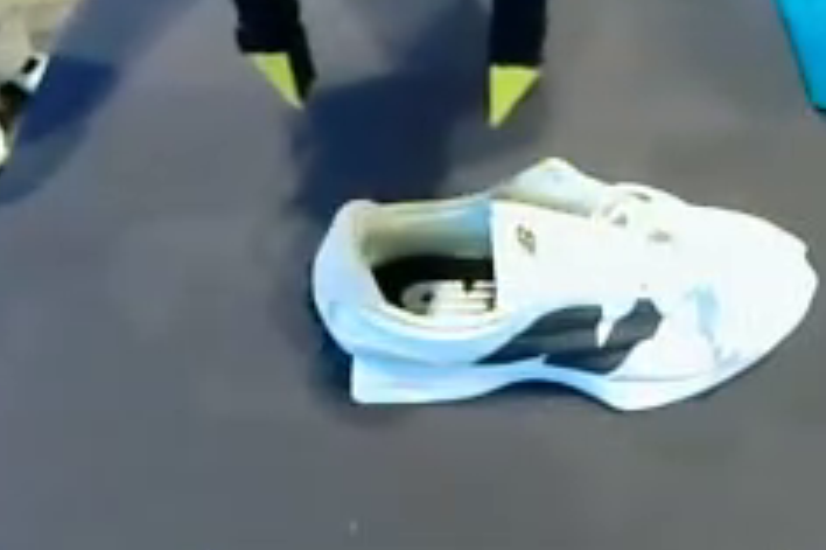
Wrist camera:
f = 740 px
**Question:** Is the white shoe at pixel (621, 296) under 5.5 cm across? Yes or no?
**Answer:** No.

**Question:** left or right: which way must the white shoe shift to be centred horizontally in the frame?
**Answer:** Left.

